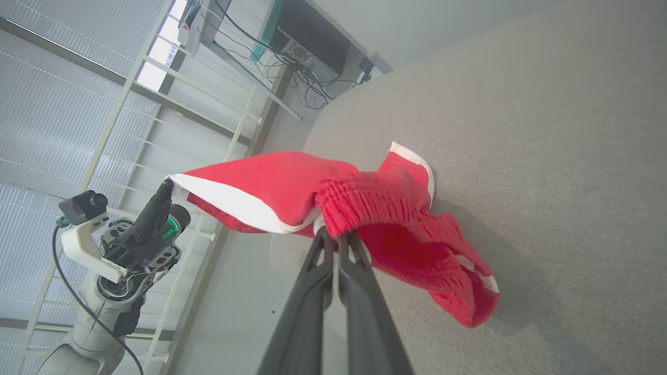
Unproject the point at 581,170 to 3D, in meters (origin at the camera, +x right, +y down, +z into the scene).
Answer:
(0.215, -0.014, 0.216)

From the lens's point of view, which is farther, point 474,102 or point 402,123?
point 402,123

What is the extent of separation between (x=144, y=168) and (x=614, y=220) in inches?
85.13

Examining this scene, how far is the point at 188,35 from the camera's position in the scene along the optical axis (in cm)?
107.2

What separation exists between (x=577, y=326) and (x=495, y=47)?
0.356m

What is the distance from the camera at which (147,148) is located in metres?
1.729

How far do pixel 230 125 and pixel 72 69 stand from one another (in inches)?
37.18

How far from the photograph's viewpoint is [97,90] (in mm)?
1538

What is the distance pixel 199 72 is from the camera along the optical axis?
1.781 metres

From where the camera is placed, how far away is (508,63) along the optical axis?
32.7 cm

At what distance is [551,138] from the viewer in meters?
0.245

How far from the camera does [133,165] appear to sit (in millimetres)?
1708

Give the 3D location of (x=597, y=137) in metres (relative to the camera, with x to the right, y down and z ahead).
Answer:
(0.231, -0.043, 0.216)

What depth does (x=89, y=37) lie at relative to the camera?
144.9 cm

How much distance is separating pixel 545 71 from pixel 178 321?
7.848ft

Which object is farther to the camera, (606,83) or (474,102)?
(474,102)

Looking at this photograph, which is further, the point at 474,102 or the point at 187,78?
the point at 187,78
